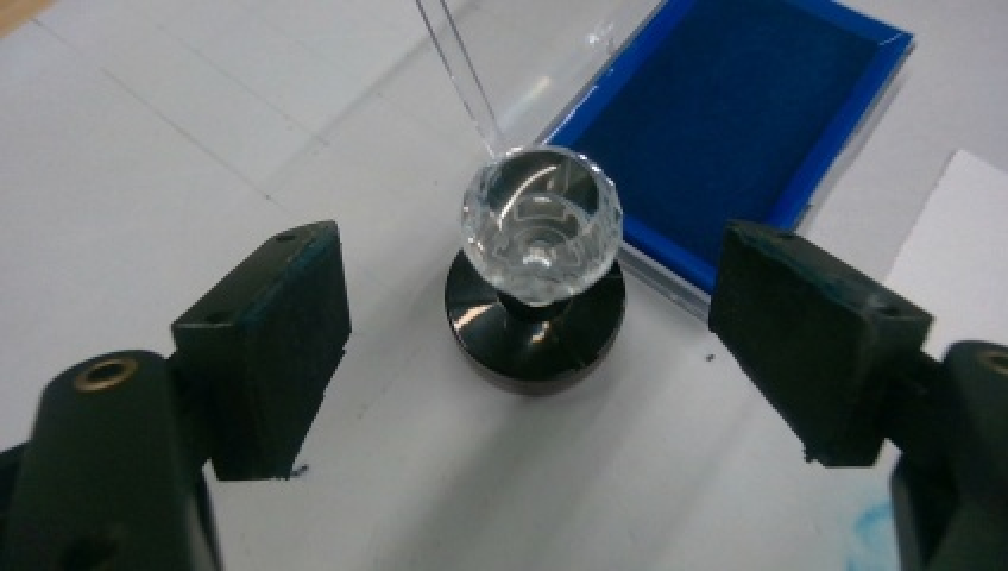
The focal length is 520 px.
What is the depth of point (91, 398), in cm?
6.5
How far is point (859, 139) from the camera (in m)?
0.192
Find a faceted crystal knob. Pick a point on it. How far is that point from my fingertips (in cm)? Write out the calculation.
Where the fingertips would meet: pixel (527, 263), depth ≈ 10.8 cm
Faceted crystal knob: pixel (540, 205), depth ≈ 11.7 cm
Forward = object depth − fingertip depth = 11.7 − 10.8 = 0.9 cm
Right of the fingertips ≈ 0.3 cm
Down from the fingertips ≈ -1.4 cm
Total distance = √(forward² + right² + down²) = √(0.9² + 0.3² + (-1.4)²) = 1.7 cm
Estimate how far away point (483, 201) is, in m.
0.116
